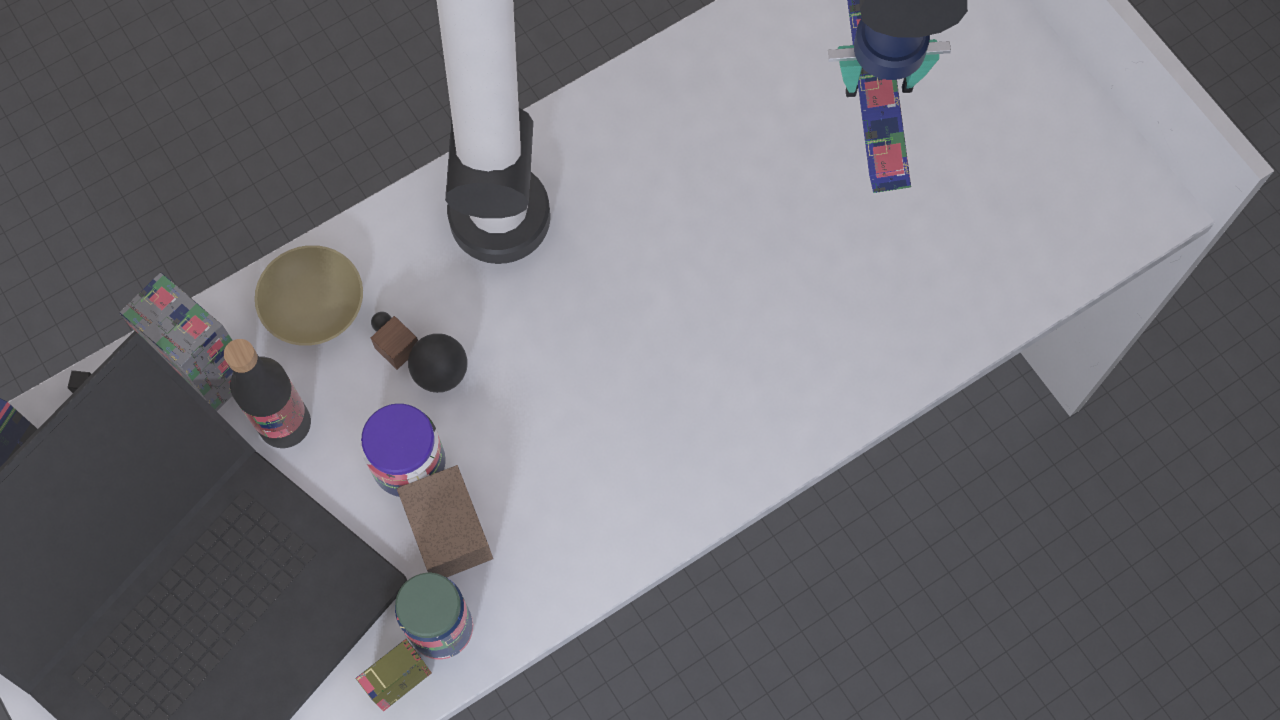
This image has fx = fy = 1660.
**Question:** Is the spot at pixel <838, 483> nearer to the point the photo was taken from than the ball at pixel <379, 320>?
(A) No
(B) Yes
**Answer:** A

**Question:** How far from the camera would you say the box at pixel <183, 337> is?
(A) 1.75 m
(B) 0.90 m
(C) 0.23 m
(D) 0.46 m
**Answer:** A

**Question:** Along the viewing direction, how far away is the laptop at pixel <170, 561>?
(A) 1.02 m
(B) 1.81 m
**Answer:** B

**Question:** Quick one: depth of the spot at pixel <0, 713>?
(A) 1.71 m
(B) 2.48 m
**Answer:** B

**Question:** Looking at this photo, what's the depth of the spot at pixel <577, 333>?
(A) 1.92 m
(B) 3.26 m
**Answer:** A

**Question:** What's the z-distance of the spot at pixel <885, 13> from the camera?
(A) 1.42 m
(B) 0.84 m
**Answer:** A

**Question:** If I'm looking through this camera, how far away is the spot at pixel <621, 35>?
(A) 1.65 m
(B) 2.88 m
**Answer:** B

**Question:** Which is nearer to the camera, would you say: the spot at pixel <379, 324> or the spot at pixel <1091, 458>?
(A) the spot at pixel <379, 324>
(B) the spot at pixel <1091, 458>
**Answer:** A

